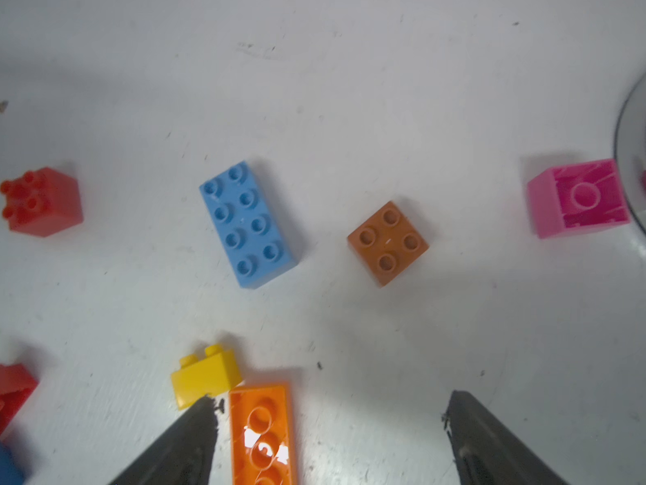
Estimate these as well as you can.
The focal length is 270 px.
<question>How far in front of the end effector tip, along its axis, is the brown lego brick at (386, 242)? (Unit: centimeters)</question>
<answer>7.1 cm</answer>
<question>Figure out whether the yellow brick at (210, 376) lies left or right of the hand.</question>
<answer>left</answer>
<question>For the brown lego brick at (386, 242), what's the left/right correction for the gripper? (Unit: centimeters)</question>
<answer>right 3.4 cm</answer>
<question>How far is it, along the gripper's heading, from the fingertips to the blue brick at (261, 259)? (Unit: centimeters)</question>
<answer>7.2 cm</answer>
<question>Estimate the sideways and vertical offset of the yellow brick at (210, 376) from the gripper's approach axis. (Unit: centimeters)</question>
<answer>left 6.2 cm, down 3.7 cm</answer>
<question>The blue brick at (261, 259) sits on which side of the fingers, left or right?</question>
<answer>left</answer>
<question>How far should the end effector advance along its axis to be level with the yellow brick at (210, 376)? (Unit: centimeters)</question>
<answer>4.3 cm</answer>
